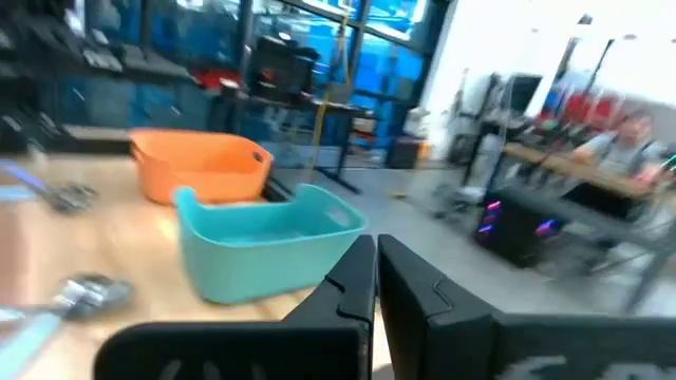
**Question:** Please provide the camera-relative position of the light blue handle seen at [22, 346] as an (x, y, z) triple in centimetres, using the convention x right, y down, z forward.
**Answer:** -24.3, 11.8, 25.7

